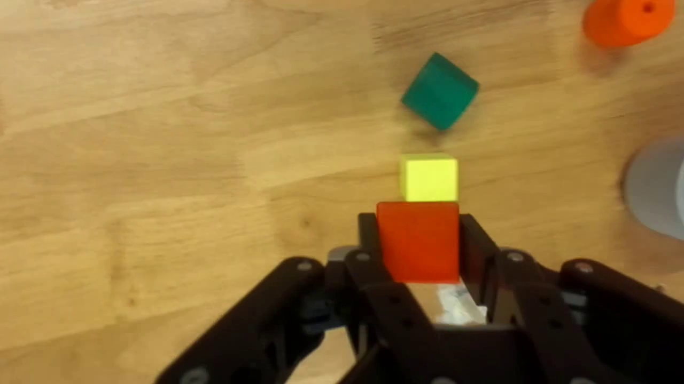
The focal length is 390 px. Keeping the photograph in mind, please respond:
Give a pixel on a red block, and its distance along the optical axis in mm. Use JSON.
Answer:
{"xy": [418, 242], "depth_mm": 156}

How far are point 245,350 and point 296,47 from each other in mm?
242

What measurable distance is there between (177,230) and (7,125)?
0.455 ft

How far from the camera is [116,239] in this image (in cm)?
28.9

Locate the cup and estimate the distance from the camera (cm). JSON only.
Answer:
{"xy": [652, 186], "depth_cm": 26.5}

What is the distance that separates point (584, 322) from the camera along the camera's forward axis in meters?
0.117

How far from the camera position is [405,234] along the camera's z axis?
0.513 ft

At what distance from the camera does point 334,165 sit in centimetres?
29.1

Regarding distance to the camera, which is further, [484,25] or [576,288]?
[484,25]

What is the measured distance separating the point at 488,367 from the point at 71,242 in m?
0.308

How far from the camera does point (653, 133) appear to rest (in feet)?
0.982

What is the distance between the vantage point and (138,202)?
0.287 meters

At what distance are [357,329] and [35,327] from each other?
0.302 meters

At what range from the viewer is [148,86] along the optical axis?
280mm

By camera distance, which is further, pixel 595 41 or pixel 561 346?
pixel 595 41

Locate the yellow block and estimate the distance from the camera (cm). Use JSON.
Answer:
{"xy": [431, 178], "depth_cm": 26.5}

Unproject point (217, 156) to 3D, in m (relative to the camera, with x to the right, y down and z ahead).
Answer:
(-0.092, -0.027, 0.287)

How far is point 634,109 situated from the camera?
0.297 m

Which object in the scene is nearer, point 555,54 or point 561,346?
point 561,346

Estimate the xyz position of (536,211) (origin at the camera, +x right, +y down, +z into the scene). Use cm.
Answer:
(14.7, 1.3, 30.0)
